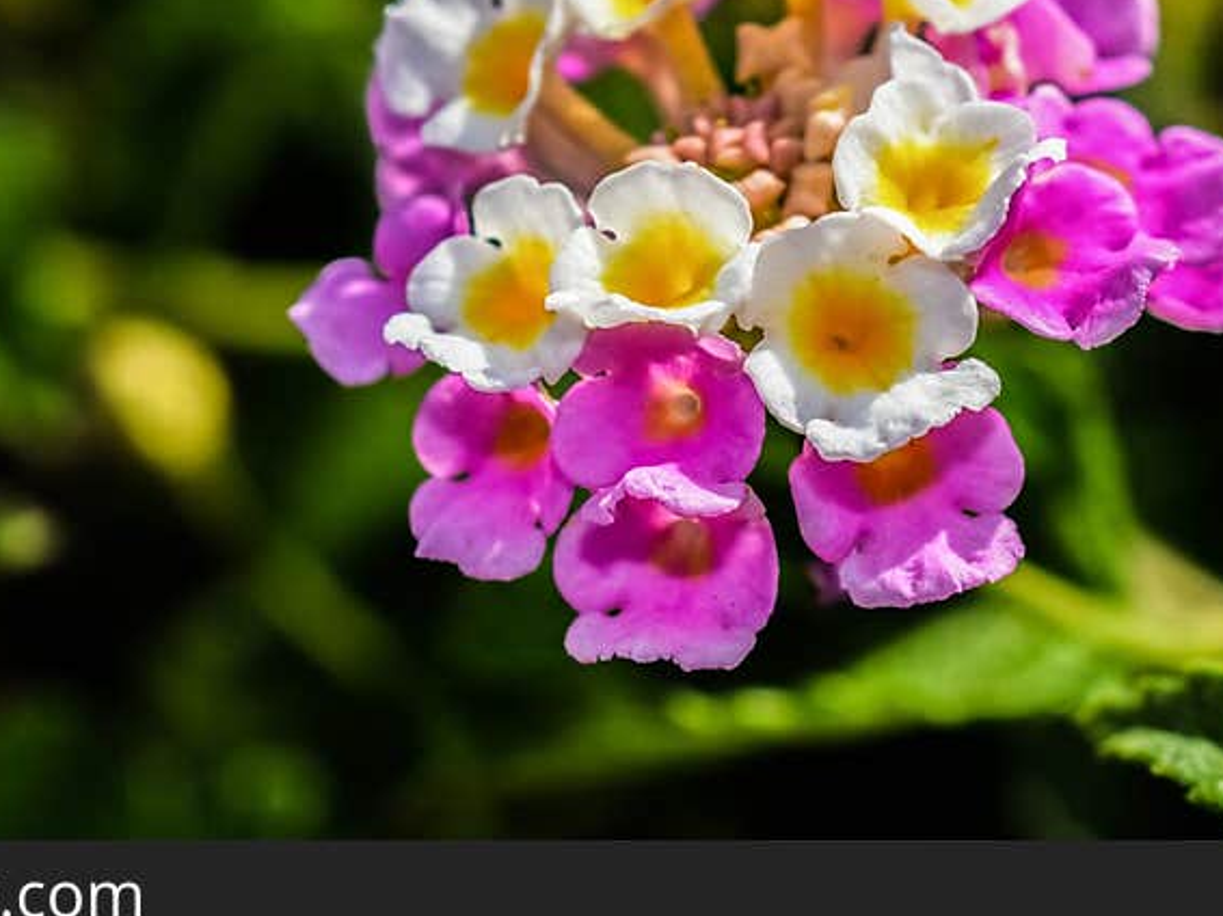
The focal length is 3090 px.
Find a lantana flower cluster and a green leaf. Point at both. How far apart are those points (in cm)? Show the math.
Lantana flower cluster: pixel (759, 234), depth ≈ 10.2 cm
Green leaf: pixel (837, 703), depth ≈ 11.1 cm
Gap in the image plane ≈ 1.7 cm
Depth gap = 11.1 − 10.2 = 0.9 cm
Straight-line distance = √(gap in the image plane² + depth gap²) = √(1.7² + 0.9²) = 1.9 cm
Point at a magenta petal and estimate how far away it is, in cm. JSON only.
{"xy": [917, 513], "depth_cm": 9.8}
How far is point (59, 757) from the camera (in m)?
0.139
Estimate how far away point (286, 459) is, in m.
0.160
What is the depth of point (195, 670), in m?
0.158
